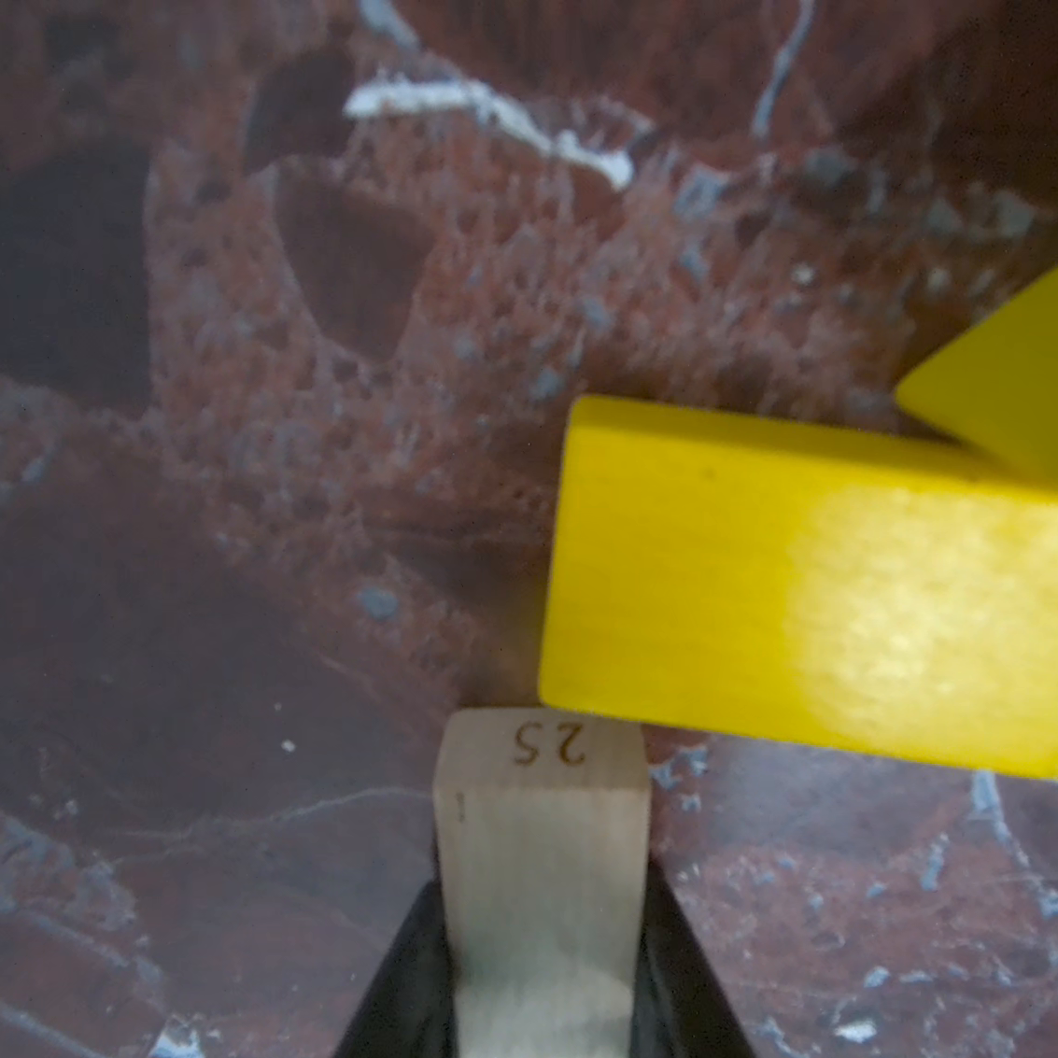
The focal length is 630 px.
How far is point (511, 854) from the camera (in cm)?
7.4
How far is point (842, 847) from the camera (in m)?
0.089
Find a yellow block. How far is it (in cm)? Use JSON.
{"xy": [809, 585], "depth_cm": 5.9}
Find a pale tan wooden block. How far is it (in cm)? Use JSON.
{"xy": [542, 783], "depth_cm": 7.2}
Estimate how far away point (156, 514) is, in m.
0.077
